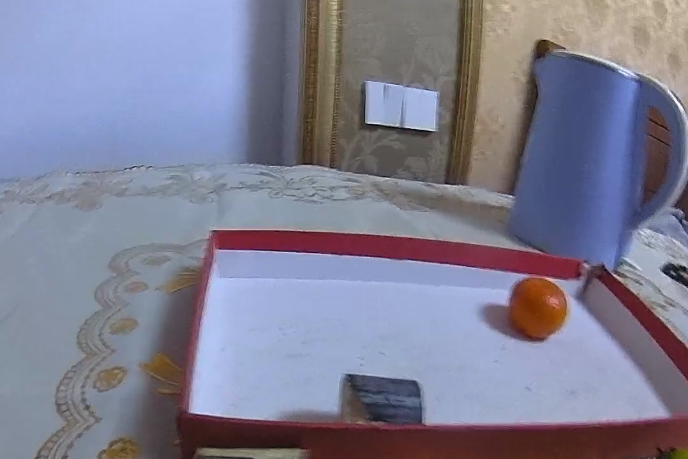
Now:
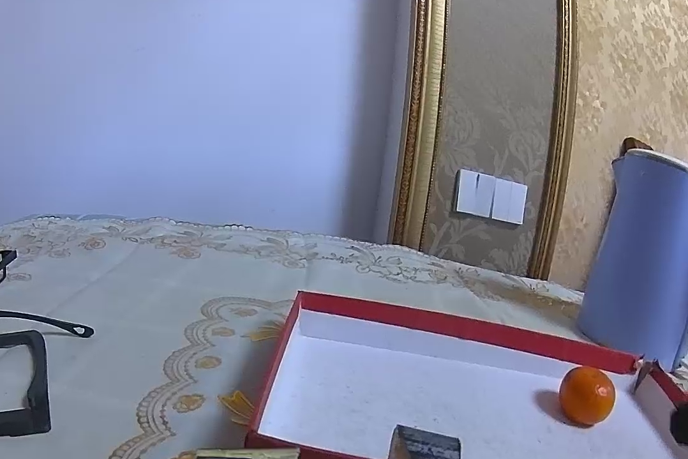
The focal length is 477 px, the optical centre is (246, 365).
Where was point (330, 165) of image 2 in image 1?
[228, 91]
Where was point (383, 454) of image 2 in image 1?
[332, 405]
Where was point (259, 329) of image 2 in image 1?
[174, 278]
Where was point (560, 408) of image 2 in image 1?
[510, 323]
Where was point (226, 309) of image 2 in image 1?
[137, 261]
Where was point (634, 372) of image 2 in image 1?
[580, 277]
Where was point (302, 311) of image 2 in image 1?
[218, 252]
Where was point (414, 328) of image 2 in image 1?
[342, 254]
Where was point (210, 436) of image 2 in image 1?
[138, 414]
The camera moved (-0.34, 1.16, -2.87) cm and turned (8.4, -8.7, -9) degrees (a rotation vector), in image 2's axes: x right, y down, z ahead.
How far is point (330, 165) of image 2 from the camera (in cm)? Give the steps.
In image 1: (228, 91)
Lens distortion: too large to triangulate
Depth by eye: about 91.9 cm
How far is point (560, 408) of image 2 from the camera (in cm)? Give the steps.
In image 1: (510, 323)
Lens distortion: too large to triangulate
Depth by eye: about 28.7 cm
